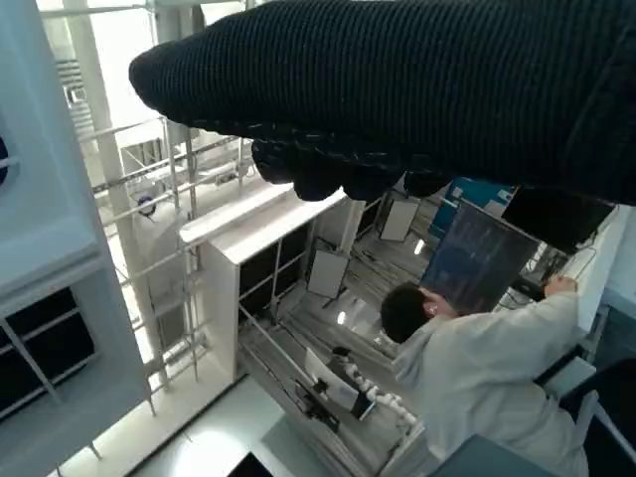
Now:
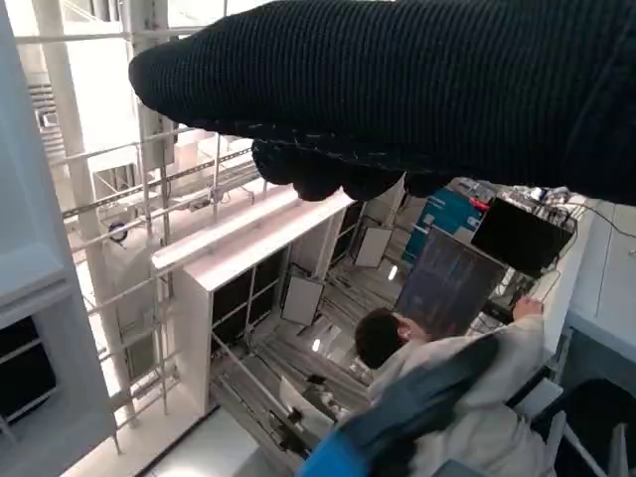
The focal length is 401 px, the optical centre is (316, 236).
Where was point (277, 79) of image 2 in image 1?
on the gripper
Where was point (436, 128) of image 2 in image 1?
on the gripper
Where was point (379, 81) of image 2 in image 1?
on the gripper
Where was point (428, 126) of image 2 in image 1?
on the gripper
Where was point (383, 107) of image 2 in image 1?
on the gripper
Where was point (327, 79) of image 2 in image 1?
on the gripper
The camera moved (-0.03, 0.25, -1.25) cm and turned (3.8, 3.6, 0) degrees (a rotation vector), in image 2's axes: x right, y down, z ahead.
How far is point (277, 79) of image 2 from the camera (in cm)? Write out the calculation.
Same point in image 1: it moves with the camera, so can't triangulate
Depth ~ 6.8 cm
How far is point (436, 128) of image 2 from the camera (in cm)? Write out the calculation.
Same point in image 1: it moves with the camera, so can't triangulate
Depth ~ 6.1 cm
